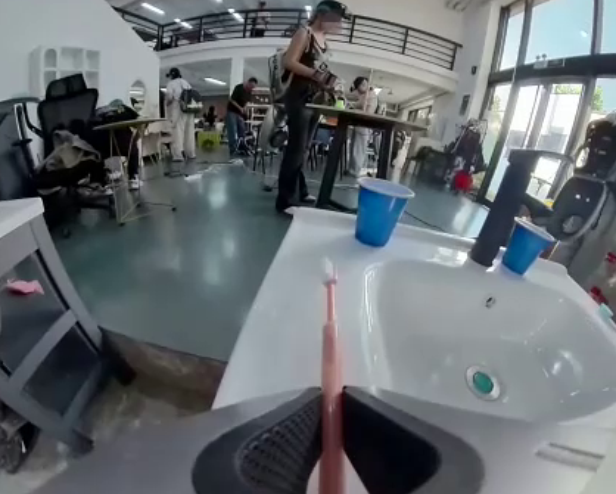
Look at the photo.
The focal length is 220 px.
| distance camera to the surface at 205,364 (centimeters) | 60.3 |
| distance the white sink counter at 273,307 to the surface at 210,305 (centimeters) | 74.6 |
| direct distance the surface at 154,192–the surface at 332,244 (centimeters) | 240.8 |
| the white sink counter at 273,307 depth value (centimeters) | 17.5 |
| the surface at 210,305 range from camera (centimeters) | 81.0 |
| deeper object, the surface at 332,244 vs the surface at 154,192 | surface at 154,192 |
